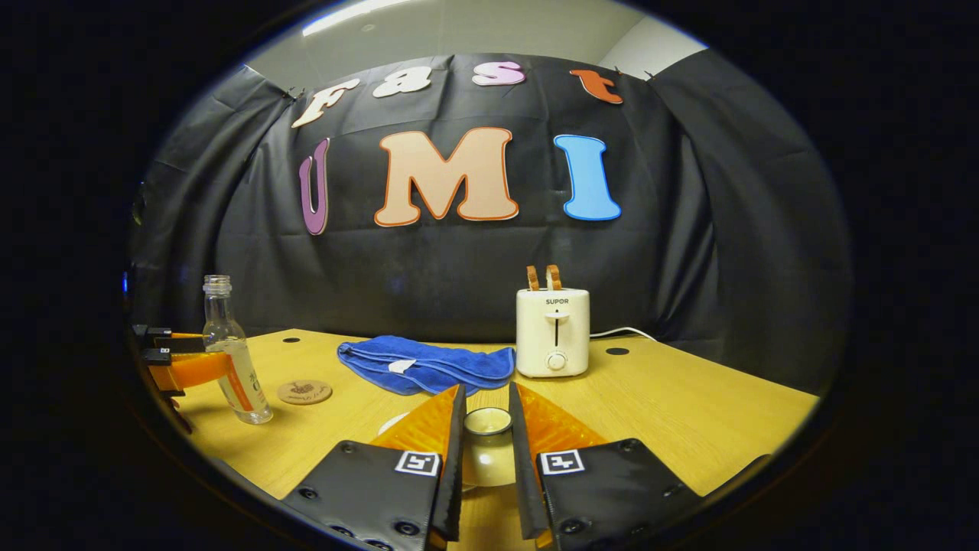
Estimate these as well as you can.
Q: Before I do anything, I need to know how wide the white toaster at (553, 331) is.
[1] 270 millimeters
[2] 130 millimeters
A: [2]
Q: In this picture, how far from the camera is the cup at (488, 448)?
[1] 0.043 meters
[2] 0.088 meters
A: [2]
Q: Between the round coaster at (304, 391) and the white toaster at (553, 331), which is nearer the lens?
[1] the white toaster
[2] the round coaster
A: [2]
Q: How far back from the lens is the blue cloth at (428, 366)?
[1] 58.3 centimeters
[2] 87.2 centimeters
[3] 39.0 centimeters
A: [3]
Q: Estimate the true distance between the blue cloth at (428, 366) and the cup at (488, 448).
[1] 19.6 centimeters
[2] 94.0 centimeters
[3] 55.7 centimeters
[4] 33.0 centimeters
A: [4]
